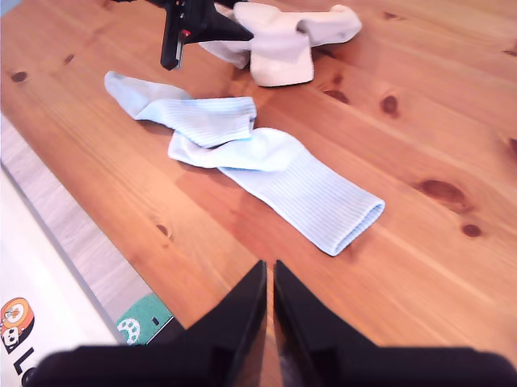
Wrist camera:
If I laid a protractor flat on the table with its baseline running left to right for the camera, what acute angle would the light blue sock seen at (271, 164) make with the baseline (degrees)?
38
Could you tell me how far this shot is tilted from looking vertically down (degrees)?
32
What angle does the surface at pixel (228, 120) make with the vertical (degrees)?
84
